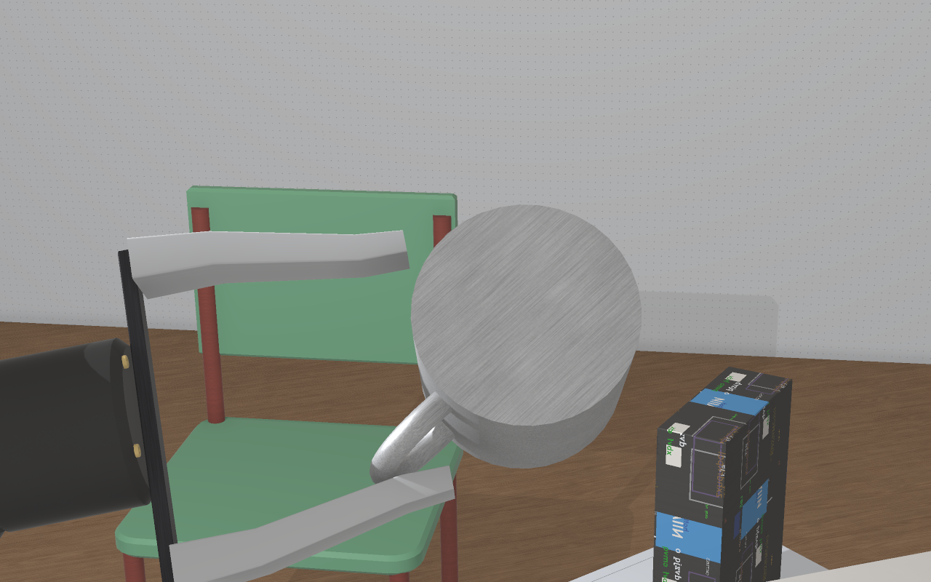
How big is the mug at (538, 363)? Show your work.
Physical span: about 7.8 cm
Opposite edges: (412, 332), (624, 385)
Span in the image = sqrt((624 - 412)^2 + (385 - 332)^2) = 219 px
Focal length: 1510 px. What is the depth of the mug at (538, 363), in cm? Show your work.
Depth = focal length * physical span / span in the image = 1510 * 7.8 / 219 = 53.8 cm
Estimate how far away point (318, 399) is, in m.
3.678
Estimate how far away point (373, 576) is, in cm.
288.1
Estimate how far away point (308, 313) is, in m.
2.367
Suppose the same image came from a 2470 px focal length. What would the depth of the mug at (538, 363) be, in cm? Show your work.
Depth = focal length * physical span / span in the image = 2470 * 7.8 / 219 = 88.0 cm
